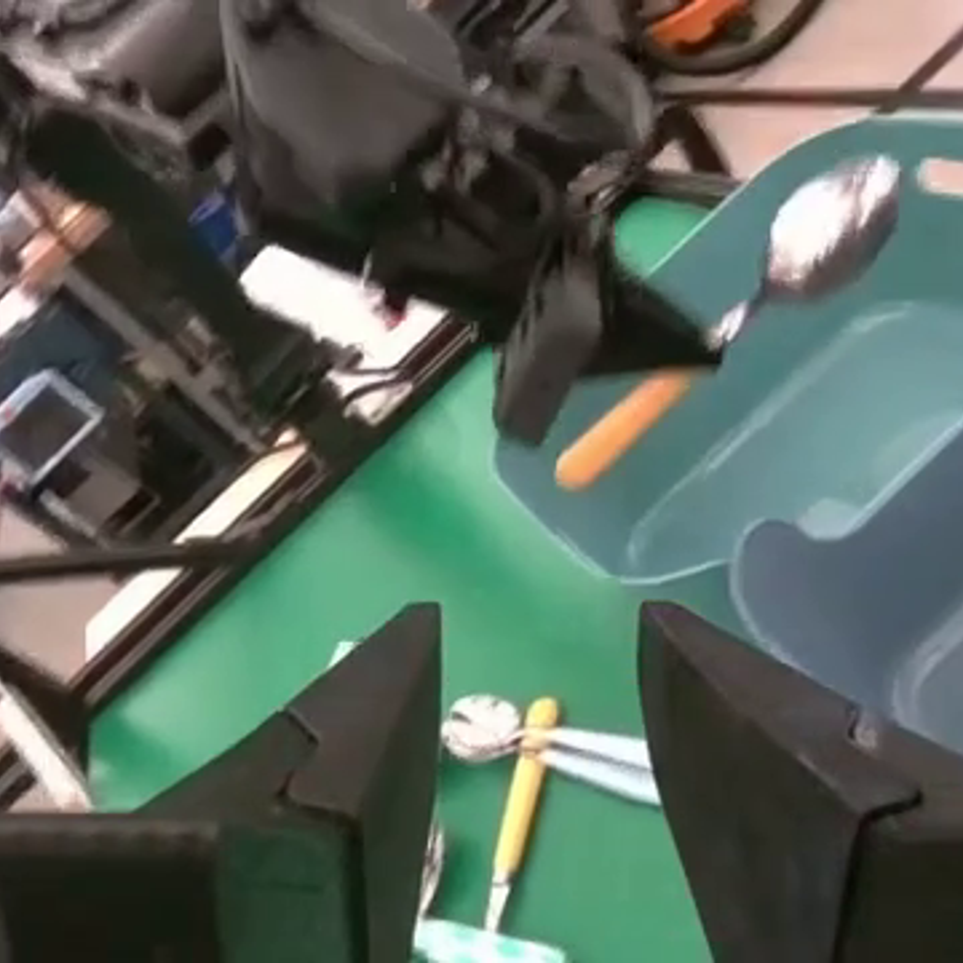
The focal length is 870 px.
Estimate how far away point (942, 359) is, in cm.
46.6
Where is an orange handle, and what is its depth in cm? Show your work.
Position in the image: (600, 445)
Endpoints: (561, 482), (684, 371)
Span in pixels = √((684 - 561)² + (482 - 371)²) = 166 px
Real span ≈ 8.0 cm
Depth = focal length · real span / span in pixels = 870 · 8.0 / 166 = 41.9 cm
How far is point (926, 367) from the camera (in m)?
0.470
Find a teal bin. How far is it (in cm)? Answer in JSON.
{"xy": [857, 375], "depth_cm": 49.6}
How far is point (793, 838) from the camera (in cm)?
6.8
